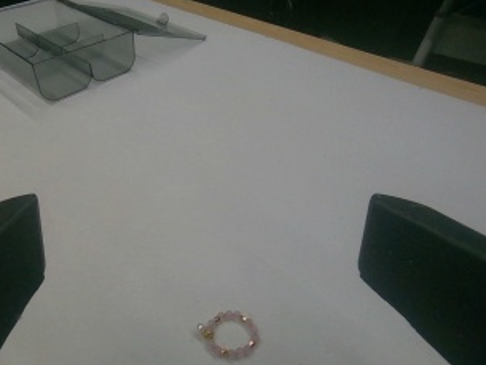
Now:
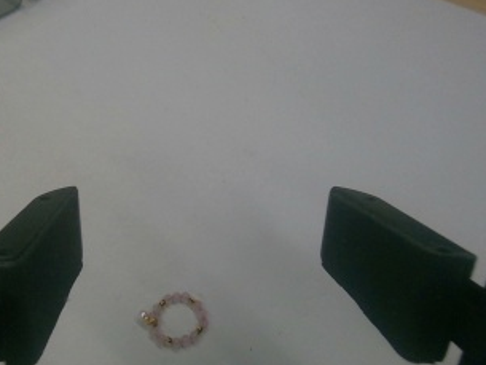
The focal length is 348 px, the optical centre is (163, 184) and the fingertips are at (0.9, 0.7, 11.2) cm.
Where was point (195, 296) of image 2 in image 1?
[245, 315]
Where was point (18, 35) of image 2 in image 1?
[85, 107]
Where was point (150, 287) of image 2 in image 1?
[204, 305]
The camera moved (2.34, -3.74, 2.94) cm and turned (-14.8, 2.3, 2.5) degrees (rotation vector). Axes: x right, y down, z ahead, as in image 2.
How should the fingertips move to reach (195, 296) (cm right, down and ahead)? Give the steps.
In image 1: (245, 315)
Lens distortion: small
With the camera's turn undone = (245, 315) rotated by (14.8, -2.3, -2.5) degrees = (229, 216)
Parallax in y = 216 - 296 = -80 px
Pixels from centre = 216 - 184 = 32 px
Depth = (focal length * move down - pixels from centre * move ahead) / parallax = (348 * (-3.74) - 32 * 2.94) / (-80) = (-1301.52 - 94.08) / (-80) = -1395.6 / (-80) = 17.4 cm
Right of the camera = (x - centre x) * depth / focal length = (195 - 163) * 17.4 / 348 = 1.6 cm
Down from the camera = (y - centre y) * depth / focal length = (296 - 184) * 17.4 / 348 = 5.6 cm
Offset = (right, down, depth) - fingertips = (1.6, 5.6, 17.4) - (0.9, 0.7, 11.2) = (0.7, 4.9, 6.2) cm
Between the fingers? no
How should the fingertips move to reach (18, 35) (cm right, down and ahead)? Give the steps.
In image 1: (85, 107)
Lens distortion: small
With the camera's turn undone = (85, 107) rotated by (14.8, -2.3, -2.5) degrees = (56, 8)
Parallax in x = 56 - 18 = 38 px
Pixels from centre = 56 - 163 = -107 px
Depth = (focal length * move right - pixels from centre * move ahead) / parallax = (348 * 2.34 - (-107) * 2.94) / 38 = (814.32 - (-314.58)) / 38 = 1128.9 / 38 = 29.7 cm
Right of the camera ~ -12.5 cm
Down from the camera ~ -12.8 cm
Offset = (right, down, depth) - fingertips = (-12.5, -12.8, 29.7) - (0.9, 0.7, 11.2) = (-13.4, -13.5, 18.5) cm
Between the fingers? no
